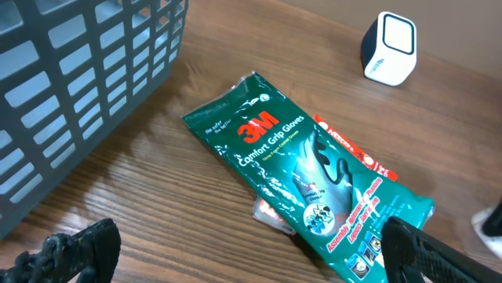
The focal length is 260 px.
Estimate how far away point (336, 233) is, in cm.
25.8
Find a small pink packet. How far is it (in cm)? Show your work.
Position in the image: (270, 214)
Endpoints: (254, 205), (289, 235)
Apparent span = √((289 − 254)² + (235 − 205)²) = 46 px
Real span ≈ 5.3 cm
Distance from the camera = focal length × real span / apparent span = 260 × 5.3 / 46 = 30.0 cm
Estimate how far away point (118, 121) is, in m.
0.298
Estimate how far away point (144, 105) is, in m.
0.338
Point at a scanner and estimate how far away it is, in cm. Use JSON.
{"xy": [390, 48], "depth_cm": 48.0}
